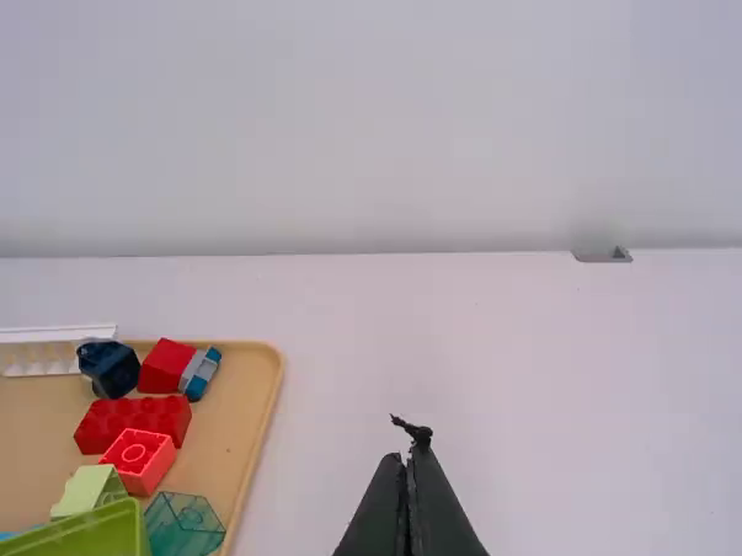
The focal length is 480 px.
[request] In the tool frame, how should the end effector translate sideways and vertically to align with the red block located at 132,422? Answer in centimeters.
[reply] Aligning the claw with the red block located at 132,422 in the tool frame takes 18.1 centimeters left and 13.9 centimeters down.
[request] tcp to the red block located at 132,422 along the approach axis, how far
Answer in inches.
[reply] Around 7.0 inches forward.
